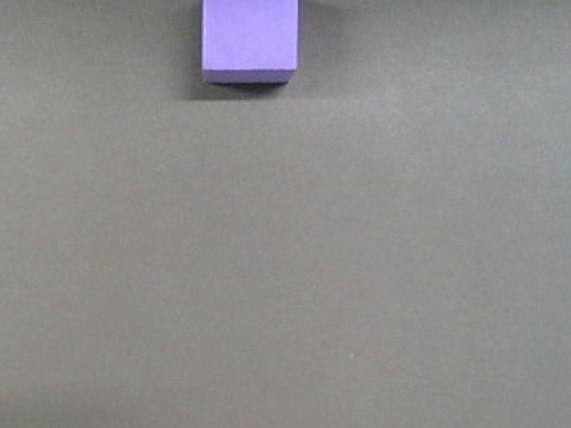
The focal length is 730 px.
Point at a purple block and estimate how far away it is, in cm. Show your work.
Pixel: (251, 10)
Edges: (202, 27), (296, 27)
Size in pixels = 296 - 202 = 94 px
Real size ≈ 6.1 cm
Depth = focal length * real size / size in pixels = 730 * 6.1 / 94 = 47.4 cm
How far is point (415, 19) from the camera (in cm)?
51.8
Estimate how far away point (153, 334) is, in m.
0.565
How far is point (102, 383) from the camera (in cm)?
57.4
